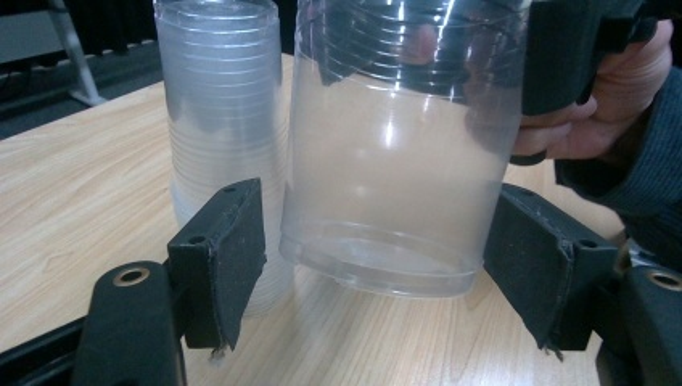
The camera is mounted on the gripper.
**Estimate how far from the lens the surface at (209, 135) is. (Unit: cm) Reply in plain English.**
The surface at (209, 135) lies at roughly 15.8 centimetres from the camera.

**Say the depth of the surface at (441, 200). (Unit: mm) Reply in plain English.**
Relative to the camera, the surface at (441, 200) sits at a depth of 74 millimetres.

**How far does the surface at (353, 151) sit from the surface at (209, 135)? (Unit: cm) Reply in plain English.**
The estimated distance from the surface at (353, 151) to the surface at (209, 135) is 10.7 centimetres.

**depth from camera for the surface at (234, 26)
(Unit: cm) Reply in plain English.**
Relative to the camera, the surface at (234, 26) sits at a depth of 13.9 centimetres.

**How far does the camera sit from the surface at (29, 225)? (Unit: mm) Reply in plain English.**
The range from the camera to the surface at (29, 225) is 277 millimetres.

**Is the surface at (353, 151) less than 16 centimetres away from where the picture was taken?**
yes

